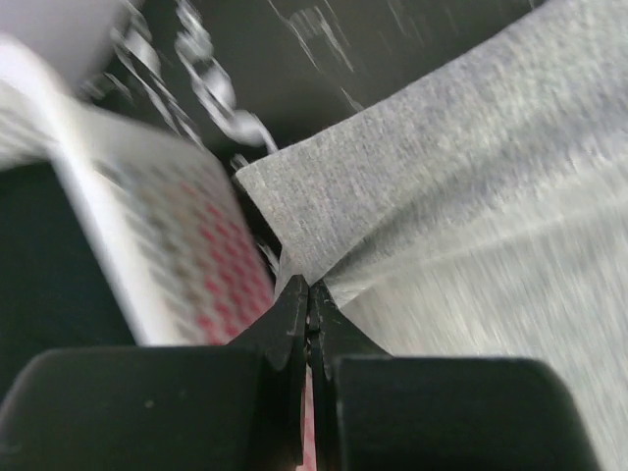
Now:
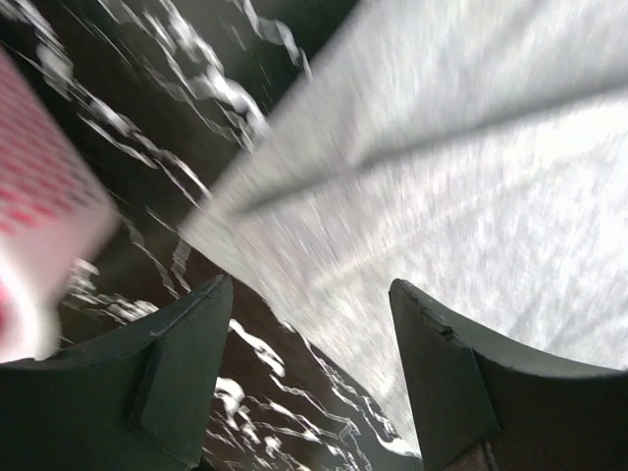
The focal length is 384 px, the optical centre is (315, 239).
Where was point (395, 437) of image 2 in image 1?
out of view
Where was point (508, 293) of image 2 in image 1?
out of view
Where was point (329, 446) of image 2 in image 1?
out of view
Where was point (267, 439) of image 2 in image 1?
out of view
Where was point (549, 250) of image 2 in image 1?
out of view
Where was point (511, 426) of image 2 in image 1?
on the gripper
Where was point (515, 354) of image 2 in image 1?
on the gripper
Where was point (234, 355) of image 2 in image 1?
out of view
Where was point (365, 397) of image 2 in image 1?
out of view
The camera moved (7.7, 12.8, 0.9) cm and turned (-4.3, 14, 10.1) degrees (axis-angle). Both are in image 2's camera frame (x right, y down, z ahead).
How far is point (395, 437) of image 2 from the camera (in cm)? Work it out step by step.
Match in image 1: out of view, so can't triangulate
Depth by eye ≈ 26.7 cm
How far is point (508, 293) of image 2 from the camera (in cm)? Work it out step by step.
Match in image 1: out of view, so can't triangulate
Depth by eye ≈ 20.8 cm
